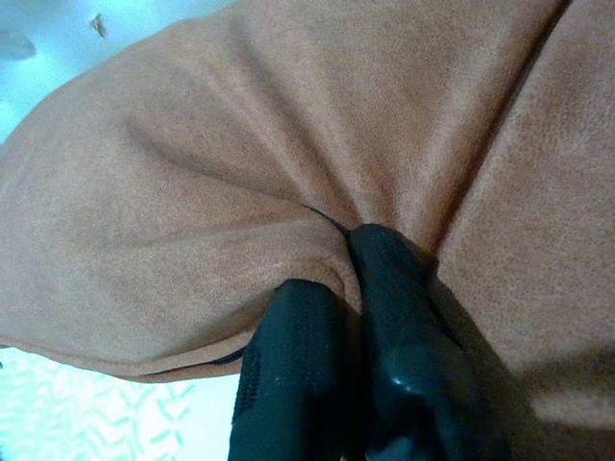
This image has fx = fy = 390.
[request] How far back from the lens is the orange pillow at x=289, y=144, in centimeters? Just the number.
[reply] 10.5
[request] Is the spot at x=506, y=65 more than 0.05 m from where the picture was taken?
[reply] Yes
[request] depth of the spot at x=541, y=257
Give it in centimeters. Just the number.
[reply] 7.6
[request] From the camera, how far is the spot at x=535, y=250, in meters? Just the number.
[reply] 0.077
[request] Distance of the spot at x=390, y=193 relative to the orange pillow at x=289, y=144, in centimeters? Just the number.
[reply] 3.0
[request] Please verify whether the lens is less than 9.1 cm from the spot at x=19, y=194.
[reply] No
